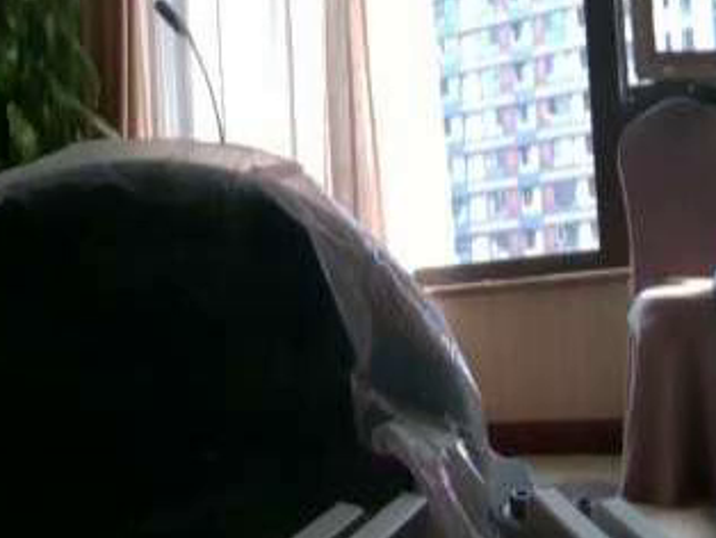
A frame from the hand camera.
[request] Estimate the distance from the camera to point <689, 156>. (in m)
[reply] I'd estimate 2.32 m.
[request] Is it point <220, 379> or point <418, 160> that's closer to the camera?
[reply] Closer: point <220, 379>
[request] dist point <502, 19> to point <689, 156> (m)?
[reply] About 0.86 m.
